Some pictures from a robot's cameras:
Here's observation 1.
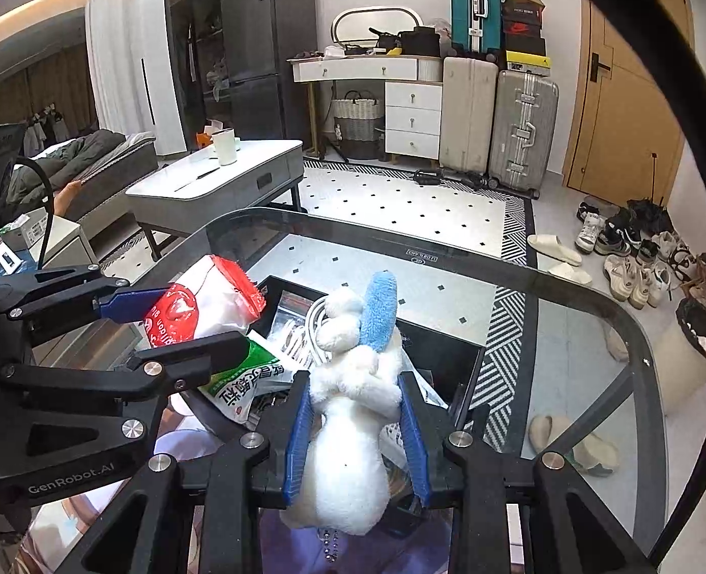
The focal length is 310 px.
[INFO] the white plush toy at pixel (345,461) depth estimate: 87 mm
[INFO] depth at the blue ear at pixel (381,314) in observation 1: 114 mm
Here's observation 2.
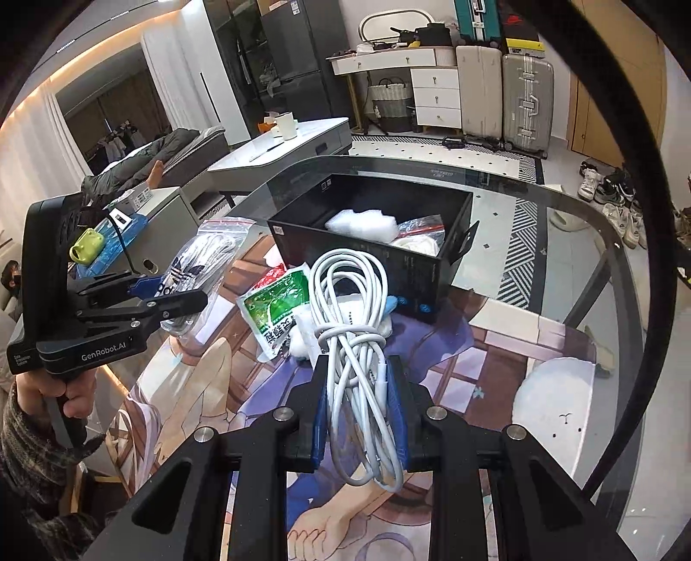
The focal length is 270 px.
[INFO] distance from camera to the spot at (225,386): 221 mm
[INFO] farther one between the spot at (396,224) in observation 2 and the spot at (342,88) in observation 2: The spot at (342,88) in observation 2
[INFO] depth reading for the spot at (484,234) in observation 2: 905 mm
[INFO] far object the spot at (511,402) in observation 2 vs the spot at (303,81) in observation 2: The spot at (303,81) in observation 2
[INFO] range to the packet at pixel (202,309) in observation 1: 126 mm
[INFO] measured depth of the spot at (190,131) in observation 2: 1325 mm
